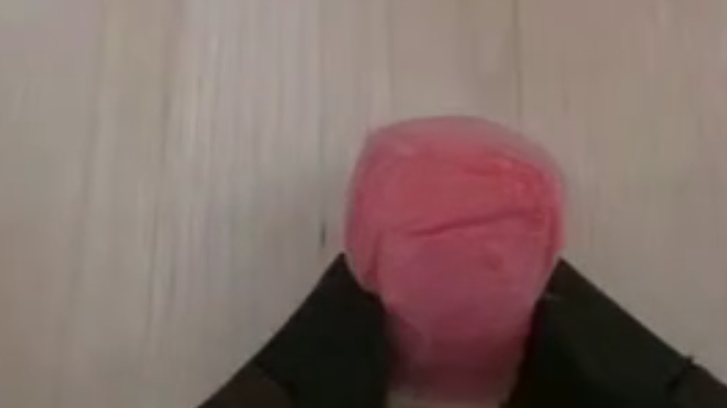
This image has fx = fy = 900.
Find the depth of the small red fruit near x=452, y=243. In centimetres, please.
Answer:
The camera is 8.8 cm from the small red fruit near x=452, y=243.
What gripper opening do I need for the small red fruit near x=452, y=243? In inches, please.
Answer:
About 0.8 in, judging by the image.
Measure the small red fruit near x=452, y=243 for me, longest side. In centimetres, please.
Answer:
Around 2.9 cm, longest side.
